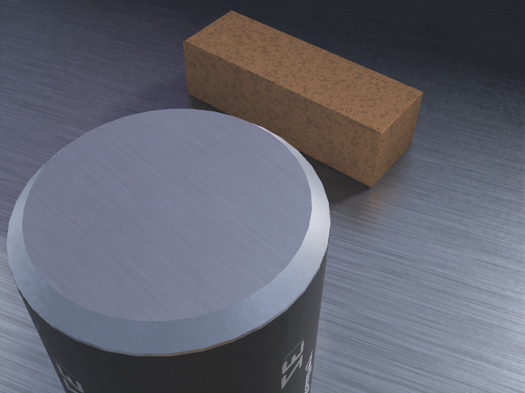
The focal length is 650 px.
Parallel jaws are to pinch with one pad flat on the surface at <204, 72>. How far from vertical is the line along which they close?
approx. 90 degrees
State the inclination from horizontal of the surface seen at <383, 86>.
approx. 0 degrees
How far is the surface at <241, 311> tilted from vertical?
approx. 45 degrees
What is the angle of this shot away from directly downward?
approx. 43 degrees
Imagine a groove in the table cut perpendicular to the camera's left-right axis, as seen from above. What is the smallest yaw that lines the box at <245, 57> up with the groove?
approx. 52 degrees
